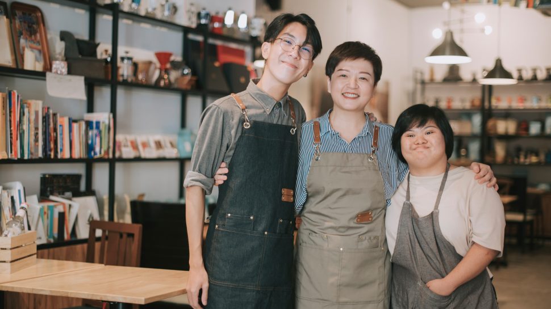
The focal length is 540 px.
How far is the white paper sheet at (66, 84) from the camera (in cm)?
362.3
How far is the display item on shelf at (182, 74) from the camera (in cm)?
469.9
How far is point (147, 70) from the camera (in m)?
4.43
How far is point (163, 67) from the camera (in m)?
4.54
